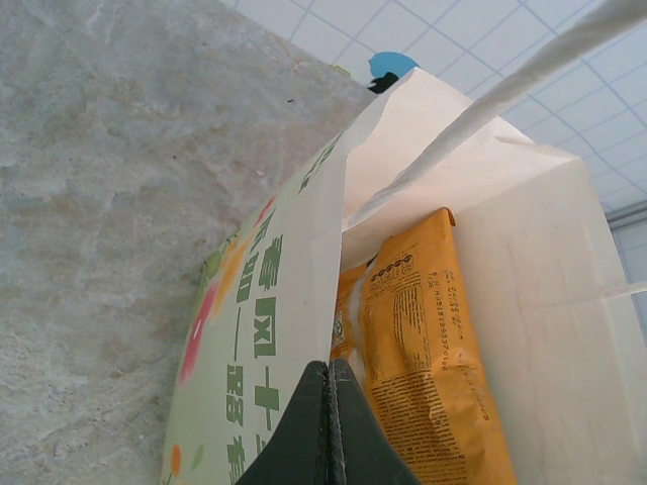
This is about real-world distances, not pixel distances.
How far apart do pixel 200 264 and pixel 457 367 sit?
0.776 feet

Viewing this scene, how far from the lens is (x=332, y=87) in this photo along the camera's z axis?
0.53 metres

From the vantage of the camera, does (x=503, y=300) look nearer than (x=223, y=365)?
No

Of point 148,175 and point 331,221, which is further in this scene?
point 148,175

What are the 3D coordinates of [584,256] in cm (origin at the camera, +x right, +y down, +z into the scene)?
(12.2, 0.5, 18.2)

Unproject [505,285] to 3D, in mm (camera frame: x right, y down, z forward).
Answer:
(98, 22, 210)

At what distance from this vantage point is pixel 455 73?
56.8 centimetres

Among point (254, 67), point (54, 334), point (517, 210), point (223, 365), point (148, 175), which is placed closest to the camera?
point (223, 365)

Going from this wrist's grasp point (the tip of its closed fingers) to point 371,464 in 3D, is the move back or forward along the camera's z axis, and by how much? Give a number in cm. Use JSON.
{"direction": "back", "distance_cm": 4.1}

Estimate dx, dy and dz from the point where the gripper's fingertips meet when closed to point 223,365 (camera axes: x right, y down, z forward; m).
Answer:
(-0.041, 0.016, 0.063)

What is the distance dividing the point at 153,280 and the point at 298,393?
11.20 inches

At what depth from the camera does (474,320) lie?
0.22m

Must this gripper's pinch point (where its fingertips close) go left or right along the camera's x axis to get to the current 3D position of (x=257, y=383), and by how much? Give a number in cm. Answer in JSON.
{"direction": "left", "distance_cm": 2.2}

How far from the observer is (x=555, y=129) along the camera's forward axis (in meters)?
0.65

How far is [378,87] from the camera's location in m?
0.60

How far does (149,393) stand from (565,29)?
614mm

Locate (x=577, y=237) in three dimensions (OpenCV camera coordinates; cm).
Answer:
(12.1, -0.3, 18.5)

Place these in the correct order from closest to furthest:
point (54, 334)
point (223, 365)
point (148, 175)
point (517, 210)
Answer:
point (223, 365) → point (517, 210) → point (54, 334) → point (148, 175)

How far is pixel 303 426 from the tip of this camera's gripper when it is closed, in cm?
3.2

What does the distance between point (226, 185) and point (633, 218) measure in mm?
864

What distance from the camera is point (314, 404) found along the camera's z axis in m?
0.07

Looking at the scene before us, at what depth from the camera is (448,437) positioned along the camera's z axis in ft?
0.61

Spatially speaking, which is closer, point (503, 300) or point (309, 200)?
point (309, 200)

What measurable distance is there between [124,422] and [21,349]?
3.38 inches

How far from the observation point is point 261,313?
0.440 ft

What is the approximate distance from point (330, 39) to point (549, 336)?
0.48 meters

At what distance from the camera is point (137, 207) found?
13.28 inches
